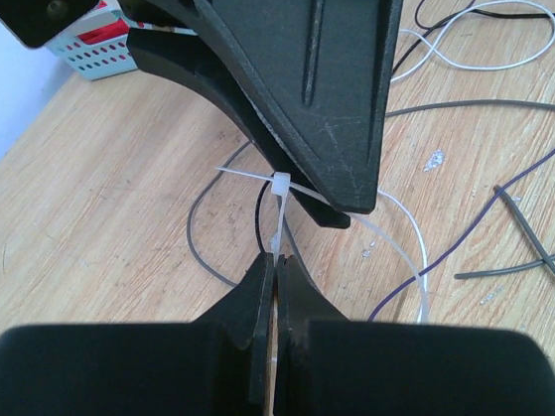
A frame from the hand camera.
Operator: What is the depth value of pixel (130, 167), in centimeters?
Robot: Estimated at 38.2 cm.
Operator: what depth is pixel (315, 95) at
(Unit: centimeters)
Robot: Approximately 11.6 cm.
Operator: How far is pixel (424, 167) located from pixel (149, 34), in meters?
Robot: About 0.178 m, straight-line.
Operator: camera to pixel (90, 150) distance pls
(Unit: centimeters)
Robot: I'd say 42.9 cm.
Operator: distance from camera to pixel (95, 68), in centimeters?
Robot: The depth is 49.2 cm.
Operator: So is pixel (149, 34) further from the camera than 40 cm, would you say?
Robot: Nope.
